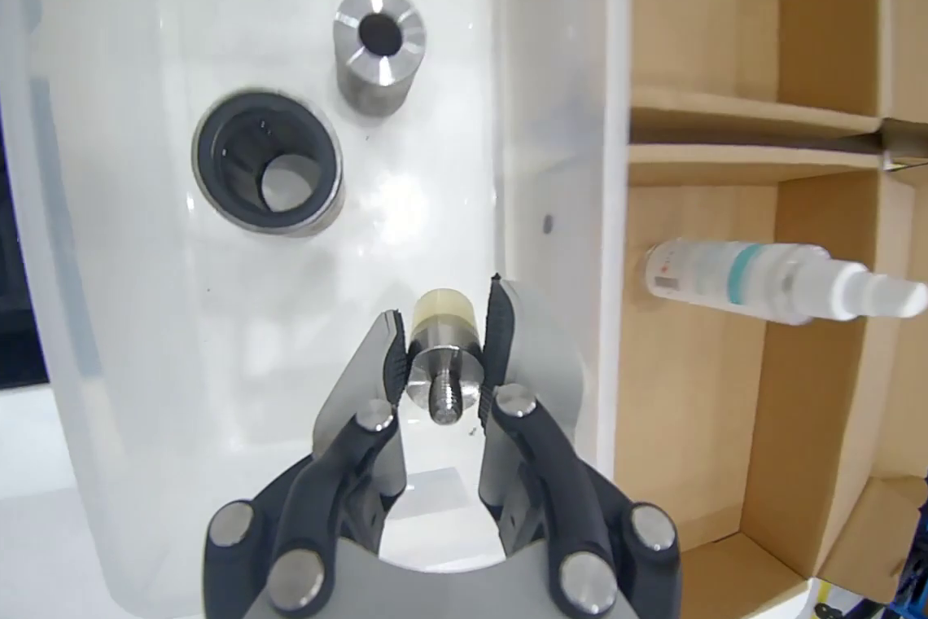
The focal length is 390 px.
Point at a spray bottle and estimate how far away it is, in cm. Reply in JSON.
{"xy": [767, 282], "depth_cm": 18.1}
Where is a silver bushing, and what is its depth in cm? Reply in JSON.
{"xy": [376, 48], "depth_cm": 15.9}
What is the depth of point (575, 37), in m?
0.151
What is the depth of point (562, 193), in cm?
17.3
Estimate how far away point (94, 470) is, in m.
0.117
